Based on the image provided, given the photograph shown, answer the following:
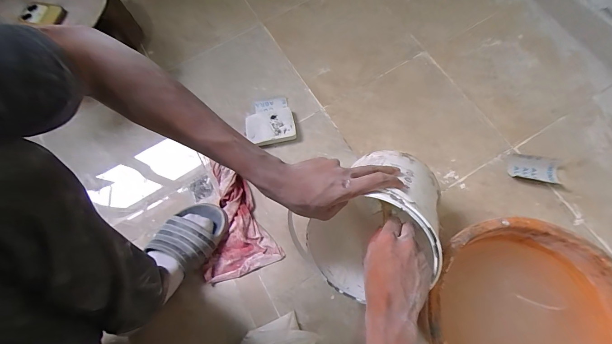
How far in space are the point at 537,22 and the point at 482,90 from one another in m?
0.238

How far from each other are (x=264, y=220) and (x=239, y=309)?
173 mm

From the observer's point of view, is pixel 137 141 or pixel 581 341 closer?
pixel 581 341

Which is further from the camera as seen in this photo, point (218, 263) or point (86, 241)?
point (218, 263)

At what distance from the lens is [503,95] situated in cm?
66.4

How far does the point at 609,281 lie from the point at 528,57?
0.524m

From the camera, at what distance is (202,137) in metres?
0.325

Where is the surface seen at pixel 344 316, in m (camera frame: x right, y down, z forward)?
(0.071, 0.268, 0.542)

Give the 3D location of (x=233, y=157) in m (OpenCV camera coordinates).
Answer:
(-0.085, -0.017, 0.340)

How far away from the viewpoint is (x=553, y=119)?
2.098 ft

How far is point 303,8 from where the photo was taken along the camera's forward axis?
76.2 cm

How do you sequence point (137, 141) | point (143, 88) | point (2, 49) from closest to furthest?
point (2, 49) < point (143, 88) < point (137, 141)

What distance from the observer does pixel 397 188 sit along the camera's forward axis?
0.369 meters

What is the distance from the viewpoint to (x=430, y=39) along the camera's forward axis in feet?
2.328

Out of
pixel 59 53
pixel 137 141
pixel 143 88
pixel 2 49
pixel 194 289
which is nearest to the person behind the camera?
pixel 2 49

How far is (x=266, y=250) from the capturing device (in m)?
0.584

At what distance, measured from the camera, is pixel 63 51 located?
260 millimetres

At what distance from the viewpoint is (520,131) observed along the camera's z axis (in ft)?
2.087

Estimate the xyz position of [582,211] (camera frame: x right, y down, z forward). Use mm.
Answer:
(549, 78, 580)

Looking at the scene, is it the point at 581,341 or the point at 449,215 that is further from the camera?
the point at 449,215

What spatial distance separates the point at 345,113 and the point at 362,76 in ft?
0.330

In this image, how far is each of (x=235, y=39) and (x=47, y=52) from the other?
0.555 meters

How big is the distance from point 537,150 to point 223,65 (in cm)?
74.3
